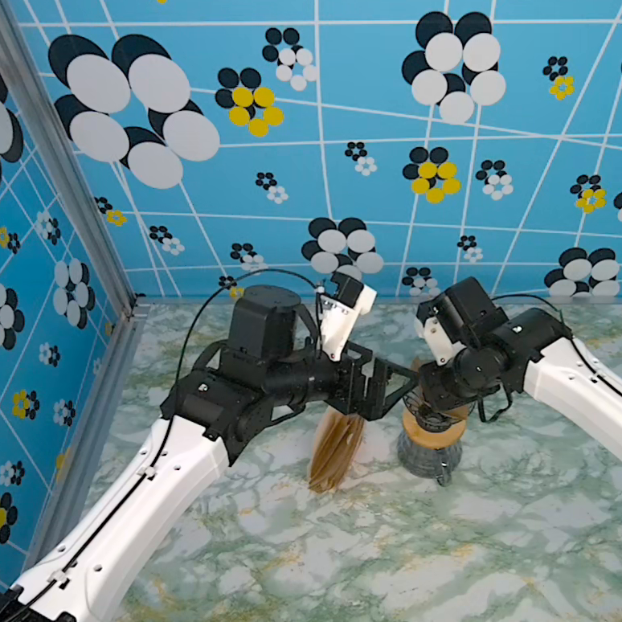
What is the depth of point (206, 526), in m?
0.926
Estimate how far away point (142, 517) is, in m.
0.459
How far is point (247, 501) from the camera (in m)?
0.953
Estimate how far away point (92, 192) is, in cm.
107.1
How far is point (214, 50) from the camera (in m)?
0.885
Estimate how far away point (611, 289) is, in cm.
125.1
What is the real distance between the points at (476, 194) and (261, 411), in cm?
69.7
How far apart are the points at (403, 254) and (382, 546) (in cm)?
57.7
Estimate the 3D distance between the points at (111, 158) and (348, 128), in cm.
41.4
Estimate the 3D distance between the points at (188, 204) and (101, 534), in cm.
78.1
